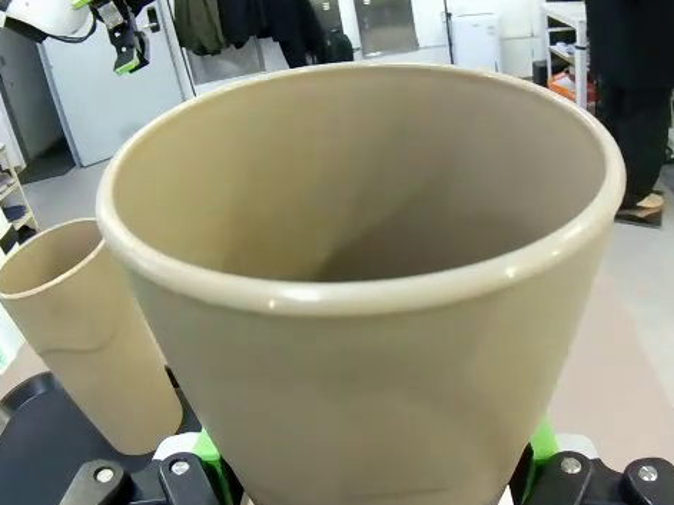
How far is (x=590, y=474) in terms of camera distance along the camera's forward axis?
0.296 ft

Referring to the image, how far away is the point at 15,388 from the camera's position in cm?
40.9

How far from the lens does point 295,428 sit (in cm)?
6.9

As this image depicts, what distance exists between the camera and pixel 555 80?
108.60 inches

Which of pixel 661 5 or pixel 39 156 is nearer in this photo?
pixel 661 5

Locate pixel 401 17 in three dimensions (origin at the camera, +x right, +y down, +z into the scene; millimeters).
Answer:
(469, -1760, 3602)

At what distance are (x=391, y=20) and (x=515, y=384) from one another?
3.979 meters

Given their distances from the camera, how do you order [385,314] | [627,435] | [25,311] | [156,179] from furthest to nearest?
[627,435]
[25,311]
[156,179]
[385,314]

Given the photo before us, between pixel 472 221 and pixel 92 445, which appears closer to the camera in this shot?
pixel 472 221

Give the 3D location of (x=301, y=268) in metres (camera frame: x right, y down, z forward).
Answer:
(-0.009, 0.004, 0.135)

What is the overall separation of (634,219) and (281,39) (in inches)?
103.80

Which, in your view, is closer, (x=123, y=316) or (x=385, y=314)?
(x=385, y=314)

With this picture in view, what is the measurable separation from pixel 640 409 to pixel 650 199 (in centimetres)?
199.2

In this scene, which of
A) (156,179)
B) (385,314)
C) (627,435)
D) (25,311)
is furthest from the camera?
(627,435)

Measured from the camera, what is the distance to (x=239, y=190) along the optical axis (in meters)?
0.117

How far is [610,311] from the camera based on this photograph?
1.235 ft

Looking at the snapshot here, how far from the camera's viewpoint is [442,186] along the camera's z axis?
0.119 m

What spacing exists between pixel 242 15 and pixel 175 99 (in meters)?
0.956

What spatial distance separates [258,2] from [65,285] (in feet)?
11.638

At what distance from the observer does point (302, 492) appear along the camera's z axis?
0.276 ft

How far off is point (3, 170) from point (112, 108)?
1154mm

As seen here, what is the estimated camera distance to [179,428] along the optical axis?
0.359m

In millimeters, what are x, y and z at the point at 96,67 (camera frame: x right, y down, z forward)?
(-1937, -1458, 3668)
